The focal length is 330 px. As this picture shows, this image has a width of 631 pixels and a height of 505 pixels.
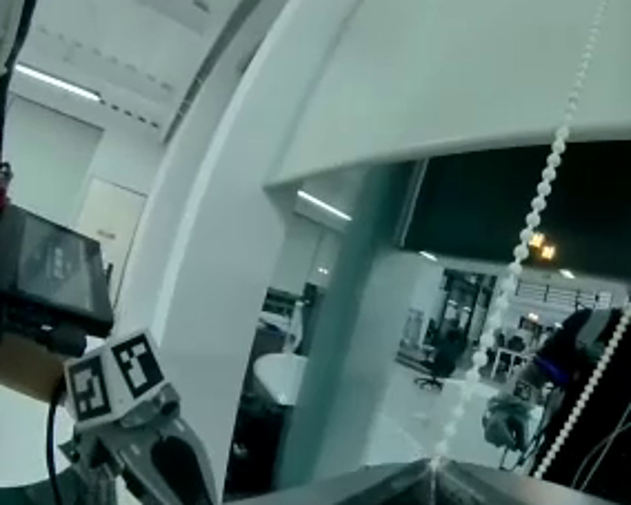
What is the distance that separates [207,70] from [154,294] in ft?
6.04

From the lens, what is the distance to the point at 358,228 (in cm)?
86.0

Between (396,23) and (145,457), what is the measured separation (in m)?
0.70

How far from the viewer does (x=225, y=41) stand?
7.545 feet

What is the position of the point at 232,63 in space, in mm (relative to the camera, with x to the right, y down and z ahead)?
(-622, -1272, 2291)

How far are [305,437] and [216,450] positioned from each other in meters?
0.24

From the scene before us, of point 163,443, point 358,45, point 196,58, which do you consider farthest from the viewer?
point 196,58

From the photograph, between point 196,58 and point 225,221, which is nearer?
point 225,221

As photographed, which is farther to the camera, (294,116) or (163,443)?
(294,116)

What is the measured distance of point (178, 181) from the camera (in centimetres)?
216.7

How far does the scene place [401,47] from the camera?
485 mm

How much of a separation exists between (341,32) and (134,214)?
4940mm

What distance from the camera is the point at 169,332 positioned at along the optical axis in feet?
2.12

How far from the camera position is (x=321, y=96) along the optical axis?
2.296ft

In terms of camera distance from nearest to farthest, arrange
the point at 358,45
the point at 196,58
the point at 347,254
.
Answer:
1. the point at 358,45
2. the point at 347,254
3. the point at 196,58

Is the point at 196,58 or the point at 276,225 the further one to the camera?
the point at 196,58

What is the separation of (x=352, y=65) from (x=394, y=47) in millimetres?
135

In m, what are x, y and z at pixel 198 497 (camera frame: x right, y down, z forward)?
(-0.128, 0.223, 0.285)

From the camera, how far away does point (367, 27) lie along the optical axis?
65.8 centimetres

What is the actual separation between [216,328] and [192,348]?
0.06 m

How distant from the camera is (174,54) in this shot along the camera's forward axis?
2.96 meters

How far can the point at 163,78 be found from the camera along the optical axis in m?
3.53

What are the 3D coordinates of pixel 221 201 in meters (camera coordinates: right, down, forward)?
(-0.183, -0.098, 0.684)
